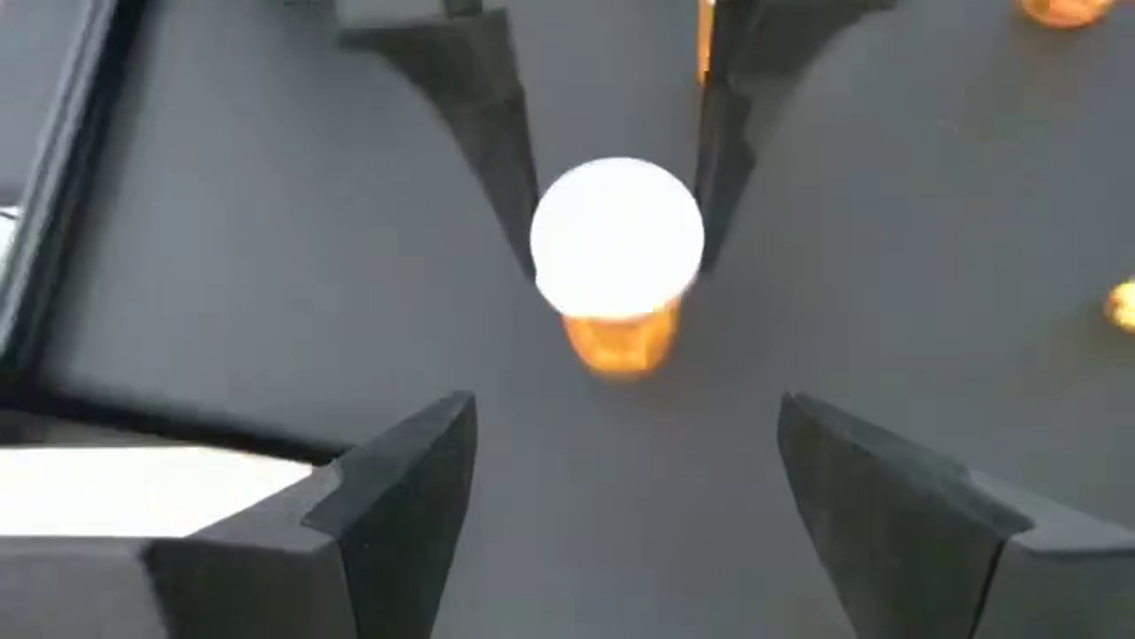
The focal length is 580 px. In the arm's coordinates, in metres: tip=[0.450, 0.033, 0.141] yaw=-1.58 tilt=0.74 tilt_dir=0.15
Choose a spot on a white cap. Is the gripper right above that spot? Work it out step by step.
White cap: at (616, 222)
Going straight down, the gripper lands at: (647, 496)
Gap right in the image: about -0.002 m
Gap up in the image: about 0.058 m
Image right, in the arm's axes = (cos(yaw), sin(yaw)) = (cos(-1.58), sin(-1.58)) = (-0.009, -1.000)
Image up, in the arm's axes = (-sin(yaw), cos(yaw)) = (1.000, -0.009)
Move = gap right * image right + gap up * image up = -0.002 * (-0.009, -1.000) + 0.058 * (1.000, -0.009) = (0.058, 0.001) m
Goal = tip + move = (0.450, 0.033) + (0.058, 0.001) = (0.508, 0.034) m
Length of the move = sqrt(0.058^2 + 0.001^2) = 0.058 m
Lined up (within 0.02 m)? 0.058 >= 0.02, so no
